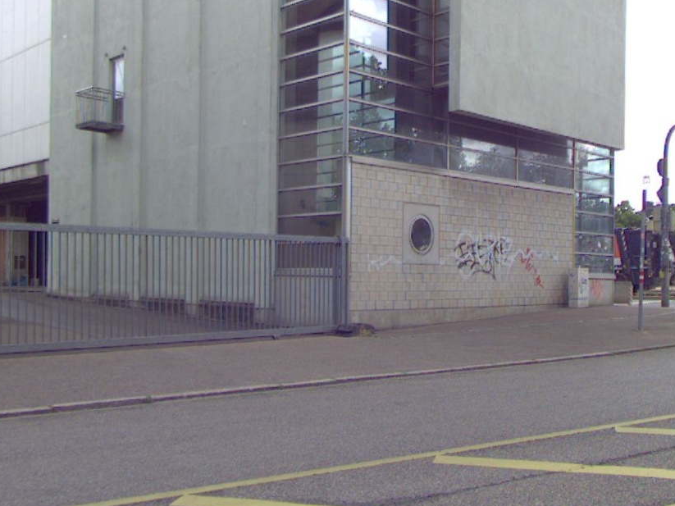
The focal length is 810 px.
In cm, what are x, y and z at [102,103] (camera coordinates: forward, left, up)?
(2512, 722, 443)

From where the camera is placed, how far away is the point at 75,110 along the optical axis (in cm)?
2625

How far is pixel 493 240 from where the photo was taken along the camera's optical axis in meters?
21.4

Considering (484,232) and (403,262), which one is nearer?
(403,262)

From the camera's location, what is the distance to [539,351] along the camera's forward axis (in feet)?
44.4

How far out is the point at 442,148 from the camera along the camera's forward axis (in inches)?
782

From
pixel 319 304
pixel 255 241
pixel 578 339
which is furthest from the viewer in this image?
pixel 255 241

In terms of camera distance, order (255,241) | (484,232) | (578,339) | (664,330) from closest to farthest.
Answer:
(578,339) → (664,330) → (255,241) → (484,232)

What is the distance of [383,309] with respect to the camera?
18373 millimetres

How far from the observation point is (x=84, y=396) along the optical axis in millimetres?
9136

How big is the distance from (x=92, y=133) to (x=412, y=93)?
36.3 ft

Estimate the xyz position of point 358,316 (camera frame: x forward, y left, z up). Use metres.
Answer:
(17.90, -0.49, -1.34)

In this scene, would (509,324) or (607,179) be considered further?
(607,179)

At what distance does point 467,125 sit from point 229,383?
1239cm

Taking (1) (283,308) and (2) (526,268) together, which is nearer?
(1) (283,308)

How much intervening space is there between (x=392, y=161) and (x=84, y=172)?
1163 cm

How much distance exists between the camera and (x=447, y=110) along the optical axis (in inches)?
791

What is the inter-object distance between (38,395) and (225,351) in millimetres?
3956

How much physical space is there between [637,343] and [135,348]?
8.95m

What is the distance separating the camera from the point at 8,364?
36.2 feet

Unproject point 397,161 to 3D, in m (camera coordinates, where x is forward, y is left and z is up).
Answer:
(18.72, -1.40, 2.04)

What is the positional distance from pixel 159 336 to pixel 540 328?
7745 mm

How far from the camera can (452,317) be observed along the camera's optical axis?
1887 centimetres
